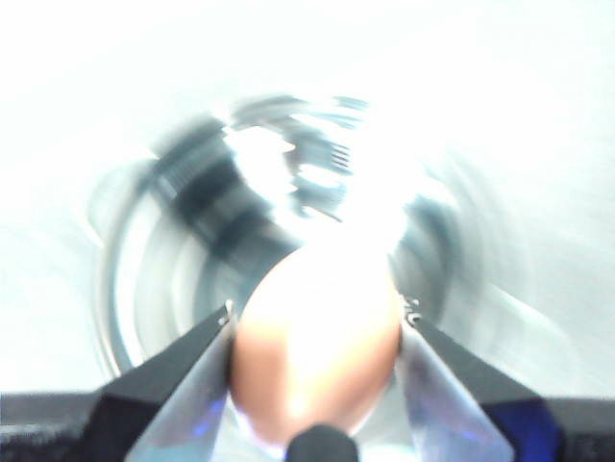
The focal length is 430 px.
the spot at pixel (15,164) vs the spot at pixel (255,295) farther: The spot at pixel (15,164).
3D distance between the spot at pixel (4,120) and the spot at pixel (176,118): 179 millimeters.
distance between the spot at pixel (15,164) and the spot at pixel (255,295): 400 millimeters.
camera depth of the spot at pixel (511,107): 420 millimeters.
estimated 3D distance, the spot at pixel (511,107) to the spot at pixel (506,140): 36 millimeters.
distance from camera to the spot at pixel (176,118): 433 millimeters.
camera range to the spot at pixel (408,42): 447 millimeters.
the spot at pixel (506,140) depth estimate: 410 millimeters.
